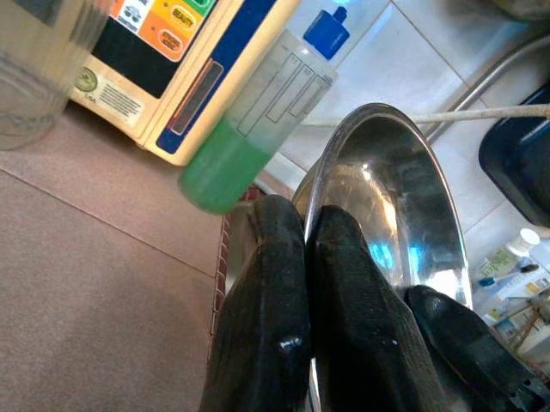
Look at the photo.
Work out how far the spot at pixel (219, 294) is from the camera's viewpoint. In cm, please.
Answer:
26.3 centimetres.
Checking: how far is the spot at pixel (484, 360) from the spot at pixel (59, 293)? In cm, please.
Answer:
21.9 centimetres.
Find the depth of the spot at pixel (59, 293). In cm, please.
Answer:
18.1 centimetres.
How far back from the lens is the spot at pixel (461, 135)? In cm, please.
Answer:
51.6 centimetres.
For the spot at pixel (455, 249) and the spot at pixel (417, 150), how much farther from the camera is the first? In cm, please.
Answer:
2.9 centimetres.
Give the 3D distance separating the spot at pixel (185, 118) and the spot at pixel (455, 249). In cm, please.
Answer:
22.3 centimetres.
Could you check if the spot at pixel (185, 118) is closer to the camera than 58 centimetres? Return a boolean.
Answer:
True
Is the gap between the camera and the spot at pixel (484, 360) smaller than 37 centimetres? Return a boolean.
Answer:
True
